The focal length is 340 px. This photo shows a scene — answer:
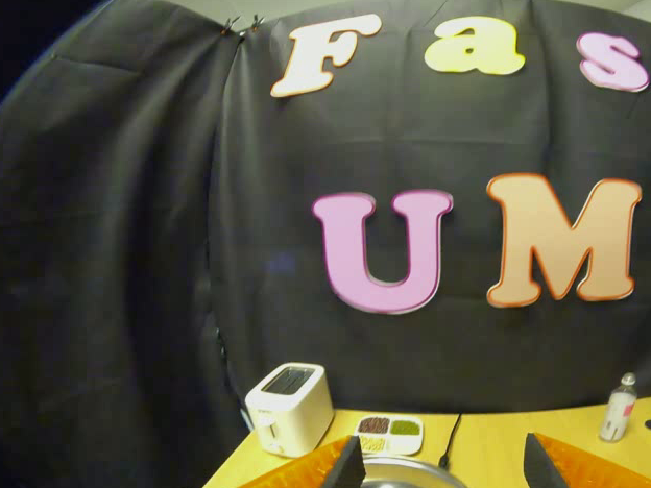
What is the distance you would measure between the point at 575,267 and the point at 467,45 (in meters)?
0.624

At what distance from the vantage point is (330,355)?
0.793 meters

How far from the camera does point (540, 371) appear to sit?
575 mm

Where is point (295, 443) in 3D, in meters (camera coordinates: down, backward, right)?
(0.435, -0.556, -0.093)

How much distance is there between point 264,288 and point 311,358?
0.770 ft

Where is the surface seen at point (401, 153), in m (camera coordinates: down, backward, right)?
(-0.218, -0.669, 0.146)

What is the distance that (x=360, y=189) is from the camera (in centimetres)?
71.3

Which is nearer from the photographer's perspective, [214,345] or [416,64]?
[416,64]

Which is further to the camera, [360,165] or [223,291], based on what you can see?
[223,291]

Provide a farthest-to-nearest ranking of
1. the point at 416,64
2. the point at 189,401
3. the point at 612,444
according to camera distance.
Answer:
the point at 189,401, the point at 416,64, the point at 612,444

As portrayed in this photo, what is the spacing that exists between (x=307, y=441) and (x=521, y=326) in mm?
533

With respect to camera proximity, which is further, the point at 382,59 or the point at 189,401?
the point at 189,401

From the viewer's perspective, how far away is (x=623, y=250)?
18.74 inches

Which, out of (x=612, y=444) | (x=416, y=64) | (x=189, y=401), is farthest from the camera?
(x=189, y=401)

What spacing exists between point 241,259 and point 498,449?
2.607 feet

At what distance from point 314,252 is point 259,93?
20.49 inches

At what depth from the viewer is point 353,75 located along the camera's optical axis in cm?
70.3

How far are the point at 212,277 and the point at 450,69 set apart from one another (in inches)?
32.23

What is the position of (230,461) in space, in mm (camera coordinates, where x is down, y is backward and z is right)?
(507, -572, -262)

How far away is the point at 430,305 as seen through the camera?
67.0 cm

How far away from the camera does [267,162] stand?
0.810 metres

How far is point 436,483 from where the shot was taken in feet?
1.131

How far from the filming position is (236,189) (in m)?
0.858
